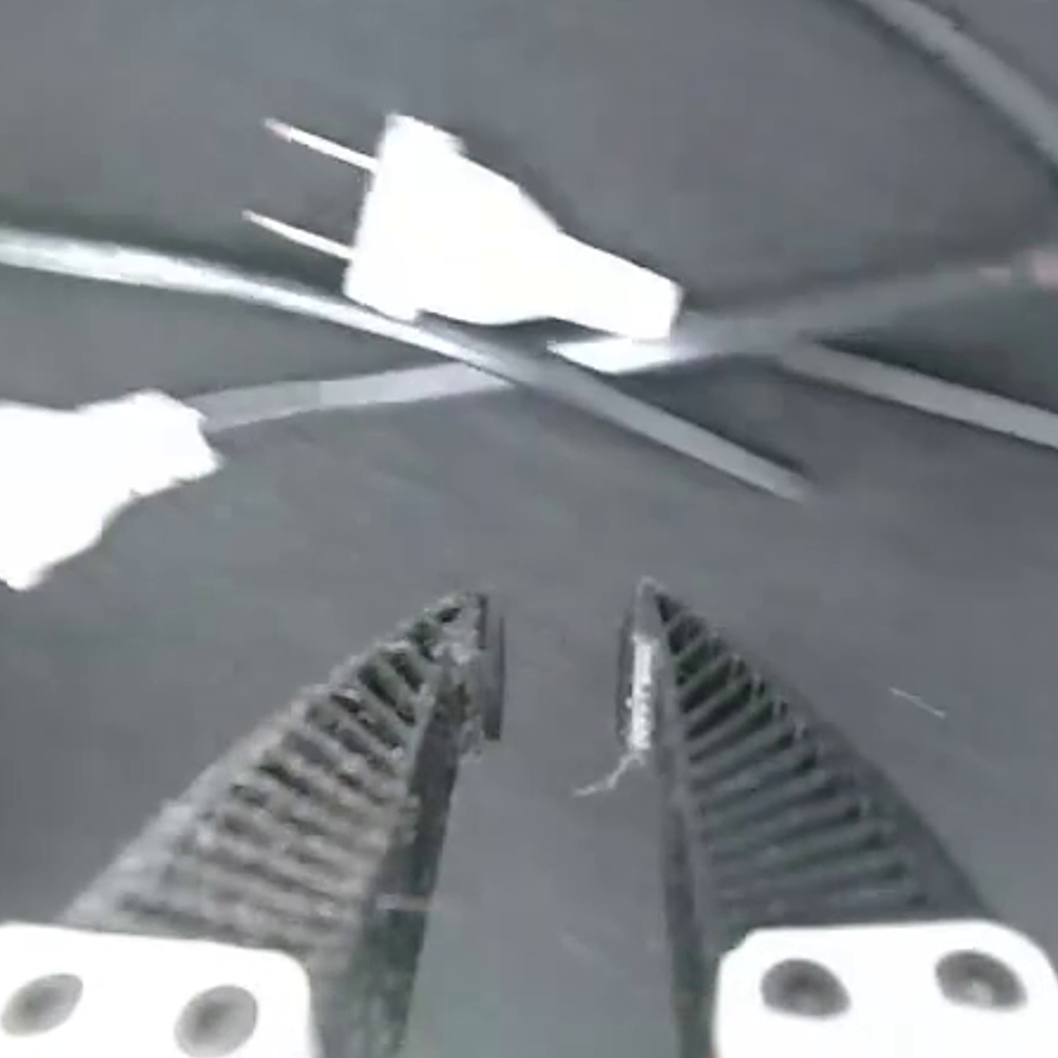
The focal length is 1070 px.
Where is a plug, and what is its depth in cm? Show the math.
Position in the image: (455, 244)
Edges: (409, 318), (501, 177)
Apparent size = sqrt((501 - 409)^2 + (318 - 177)^2) = 168 px
Real size ≈ 2.5 cm
Distance = focal length * real size / apparent size = 1070 * 2.5 / 168 = 15.9 cm
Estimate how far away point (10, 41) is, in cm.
14.6
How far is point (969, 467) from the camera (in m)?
0.165
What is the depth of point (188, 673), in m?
0.189
